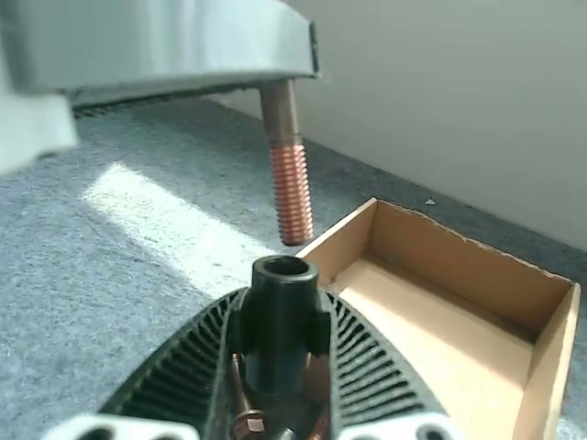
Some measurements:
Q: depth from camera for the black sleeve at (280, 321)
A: Around 11.2 centimeters
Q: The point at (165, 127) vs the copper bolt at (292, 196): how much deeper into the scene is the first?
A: Around 40.8 centimeters
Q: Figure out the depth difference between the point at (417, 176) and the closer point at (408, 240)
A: Around 15.1 centimeters
